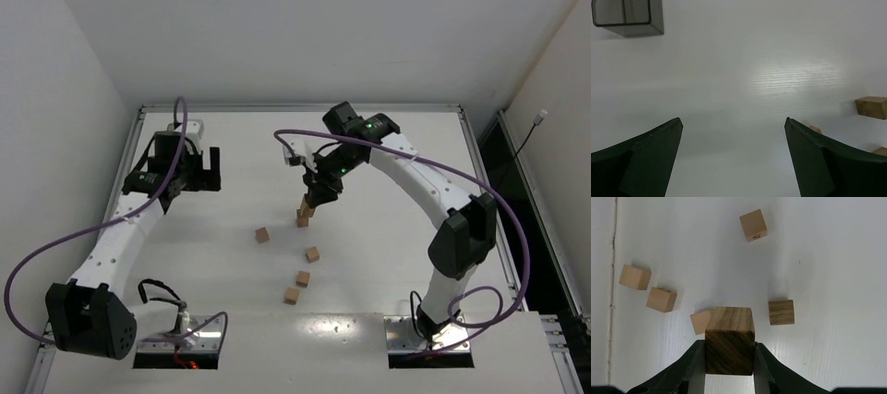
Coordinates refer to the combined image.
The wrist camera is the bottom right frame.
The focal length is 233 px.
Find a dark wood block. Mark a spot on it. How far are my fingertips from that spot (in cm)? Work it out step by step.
Where the fingertips would meet: pixel (728, 347), depth ≈ 14.9 cm
Dark wood block: pixel (729, 338), depth ≈ 13.6 cm
Ahead = object depth - fingertip depth = 13.6 - 14.9 = -1.3 cm
Right of the fingertips ≈ 0.1 cm
Down from the fingertips ≈ -0.7 cm
Total distance = √(ahead² + right² + down²) = √((-1.3)² + 0.1² + (-0.7)²) = 1.5 cm
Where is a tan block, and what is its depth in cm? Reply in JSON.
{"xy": [700, 322], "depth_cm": 32.5}
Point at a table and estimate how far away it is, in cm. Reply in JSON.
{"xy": [847, 252], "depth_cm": 32.3}
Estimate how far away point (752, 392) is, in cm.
35.4
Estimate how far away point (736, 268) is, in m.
0.342
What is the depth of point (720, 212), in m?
0.338
